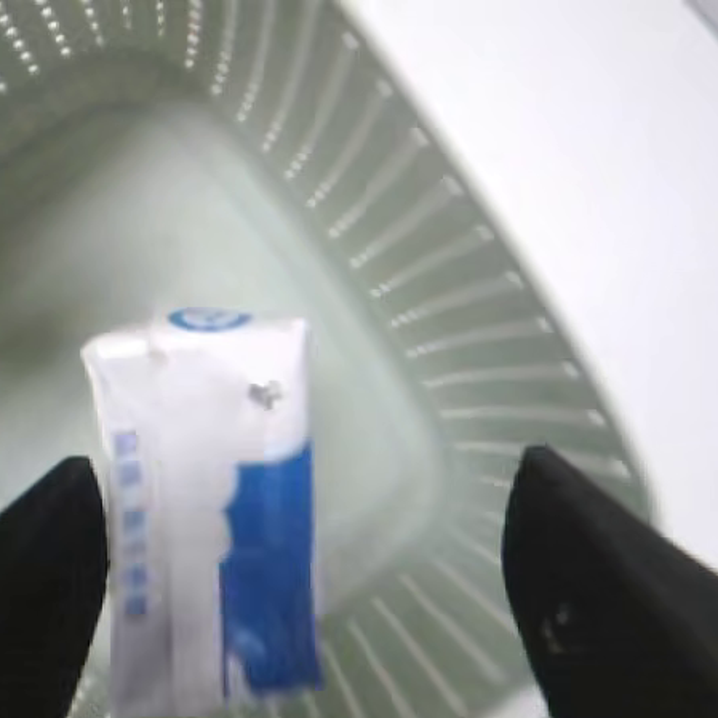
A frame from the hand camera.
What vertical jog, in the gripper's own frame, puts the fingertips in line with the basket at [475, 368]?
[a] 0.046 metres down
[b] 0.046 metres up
[a]

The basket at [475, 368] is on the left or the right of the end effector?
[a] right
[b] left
[a]

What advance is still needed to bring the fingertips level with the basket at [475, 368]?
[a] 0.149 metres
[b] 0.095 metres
[a]

